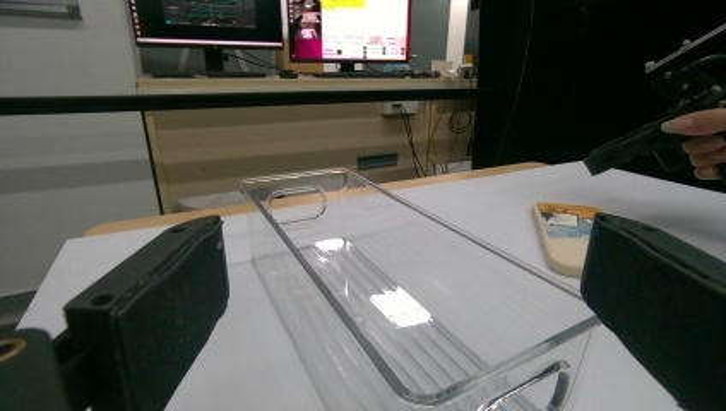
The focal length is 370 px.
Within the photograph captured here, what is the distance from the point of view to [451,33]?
9.206 feet

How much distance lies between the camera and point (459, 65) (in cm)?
187.9

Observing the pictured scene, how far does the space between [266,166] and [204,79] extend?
389 millimetres

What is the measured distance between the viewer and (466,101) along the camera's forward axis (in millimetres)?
1857

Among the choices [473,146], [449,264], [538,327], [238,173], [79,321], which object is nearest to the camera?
[79,321]

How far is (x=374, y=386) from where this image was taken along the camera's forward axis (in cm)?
12.6

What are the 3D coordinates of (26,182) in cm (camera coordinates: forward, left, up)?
(114.7, 105.1, 7.1)

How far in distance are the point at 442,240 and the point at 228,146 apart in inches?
52.31

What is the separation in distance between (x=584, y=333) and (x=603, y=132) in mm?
1536

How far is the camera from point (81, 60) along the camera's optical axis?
1.109 m

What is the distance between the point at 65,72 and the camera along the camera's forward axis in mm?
1102

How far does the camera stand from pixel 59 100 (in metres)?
0.888

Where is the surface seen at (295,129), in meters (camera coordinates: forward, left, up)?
(1.505, 0.278, 0.308)

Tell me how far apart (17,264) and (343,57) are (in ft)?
4.995

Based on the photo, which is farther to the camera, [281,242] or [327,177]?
[327,177]

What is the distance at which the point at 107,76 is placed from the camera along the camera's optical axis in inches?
45.18

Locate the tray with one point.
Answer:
(411, 379)

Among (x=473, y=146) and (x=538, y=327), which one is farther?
(x=473, y=146)
